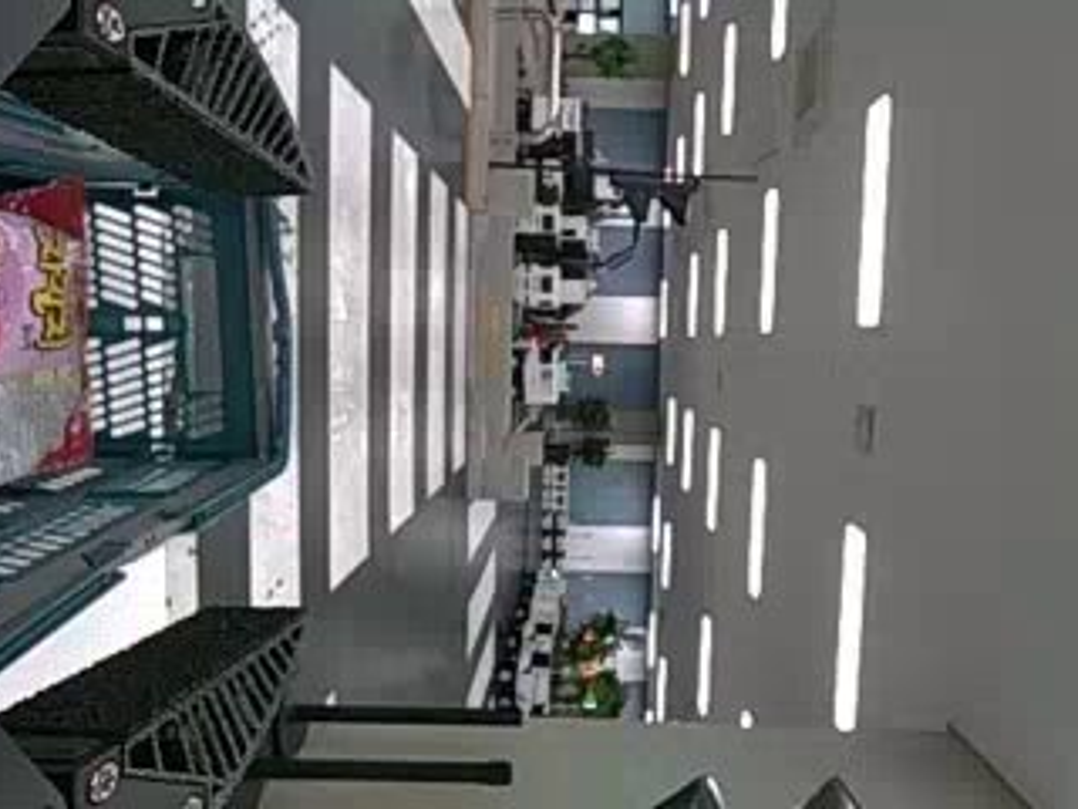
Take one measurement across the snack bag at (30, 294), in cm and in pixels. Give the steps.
Physical size ≈ 16.4 cm
Endpoints: (29, 190), (33, 474)
Size in pixels = √((33 − 29)² + (474 − 190)²) = 284 px
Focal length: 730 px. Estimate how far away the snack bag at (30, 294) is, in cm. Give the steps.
Distance from the camera = focal length × physical size / size in pixels = 730 × 16.4 / 284 = 42.2 cm
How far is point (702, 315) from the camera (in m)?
9.879
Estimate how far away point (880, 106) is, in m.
4.035
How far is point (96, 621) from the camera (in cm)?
164.9
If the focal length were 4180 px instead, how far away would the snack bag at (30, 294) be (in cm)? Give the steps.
Distance from the camera = focal length × physical size / size in pixels = 4180 × 16.4 / 284 = 241.4 cm
